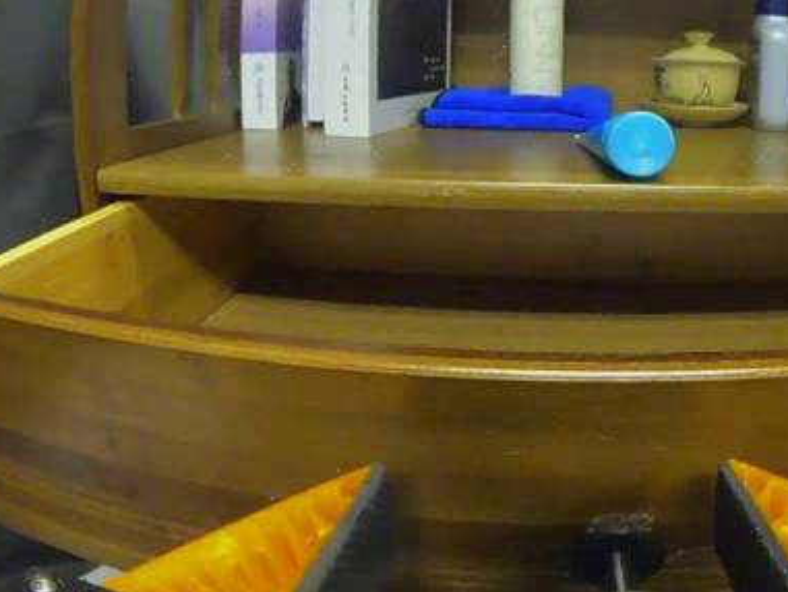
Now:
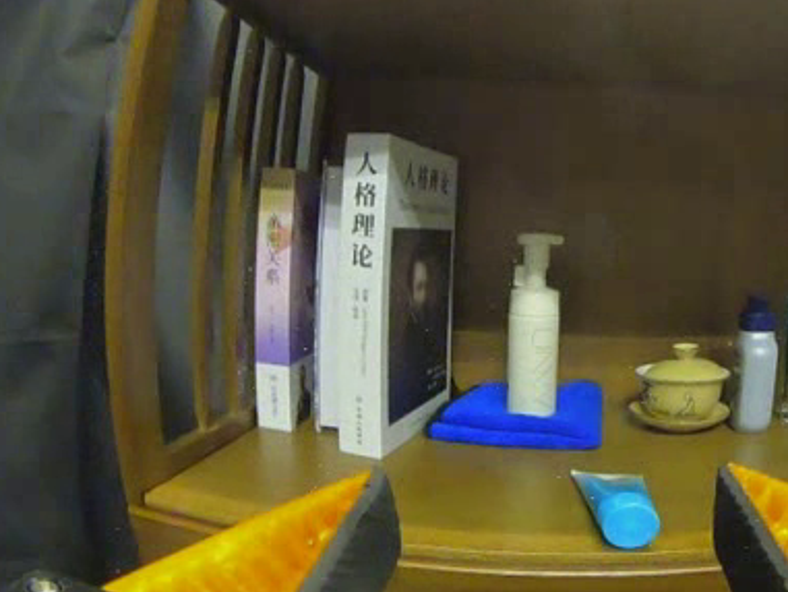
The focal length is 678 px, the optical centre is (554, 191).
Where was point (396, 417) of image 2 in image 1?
[387, 94]
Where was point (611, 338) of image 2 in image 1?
[620, 41]
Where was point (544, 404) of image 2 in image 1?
[550, 87]
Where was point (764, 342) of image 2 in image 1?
[782, 26]
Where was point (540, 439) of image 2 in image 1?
[545, 119]
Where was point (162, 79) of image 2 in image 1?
out of view
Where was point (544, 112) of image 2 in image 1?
out of view
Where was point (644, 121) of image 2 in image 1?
out of view
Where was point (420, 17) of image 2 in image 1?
out of view
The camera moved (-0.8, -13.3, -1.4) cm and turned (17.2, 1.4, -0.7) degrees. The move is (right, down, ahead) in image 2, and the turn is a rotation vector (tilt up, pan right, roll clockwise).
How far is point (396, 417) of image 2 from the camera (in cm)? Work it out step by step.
In image 1: (387, 94)
Lens distortion: too large to triangulate
Estimated depth ≈ 47.6 cm
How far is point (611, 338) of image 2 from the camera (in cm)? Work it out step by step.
In image 1: (620, 41)
Lens distortion: too large to triangulate
Estimated depth ≈ 67.6 cm
